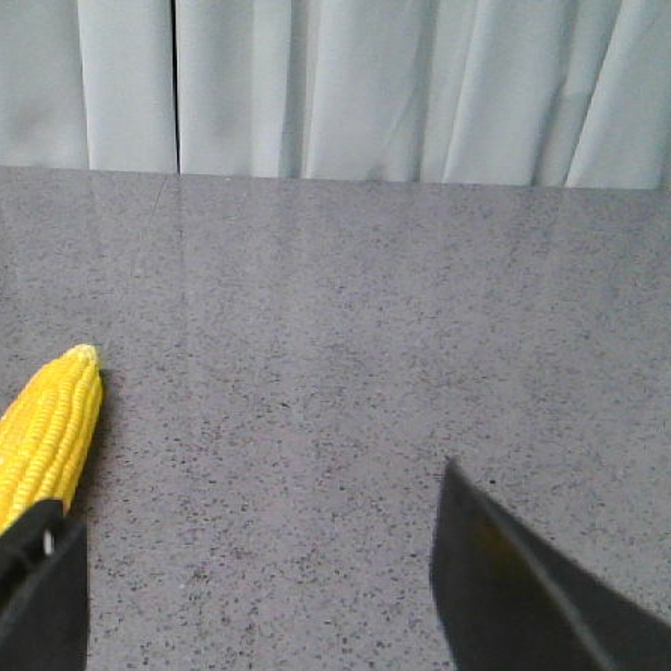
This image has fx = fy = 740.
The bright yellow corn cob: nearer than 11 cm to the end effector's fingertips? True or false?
false
